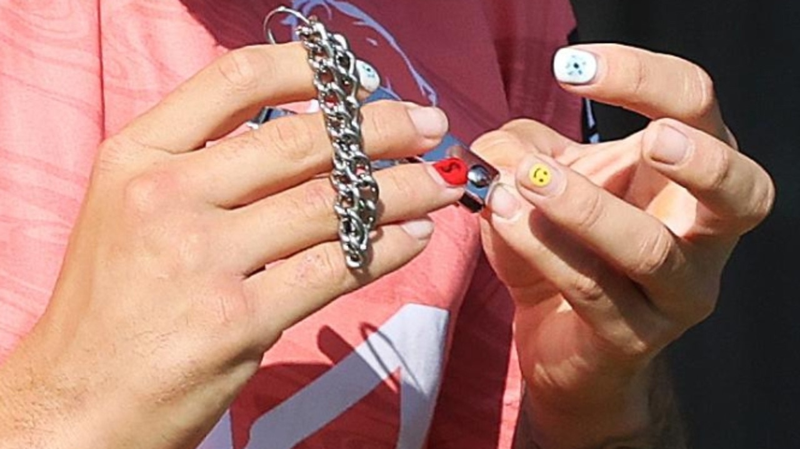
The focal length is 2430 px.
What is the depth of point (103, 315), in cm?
79.8
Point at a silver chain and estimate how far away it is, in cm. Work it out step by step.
Location: (342, 135)
Opposite edges: (315, 17), (365, 262)
Span in the image = sqrt((365 - 315)^2 + (262 - 17)^2) = 250 px
Physical span ≈ 8.3 cm
Distance = focal length * physical span / span in the image = 2430 * 8.3 / 250 = 80.7 cm
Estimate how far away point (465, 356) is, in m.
1.06
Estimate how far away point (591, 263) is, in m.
0.90
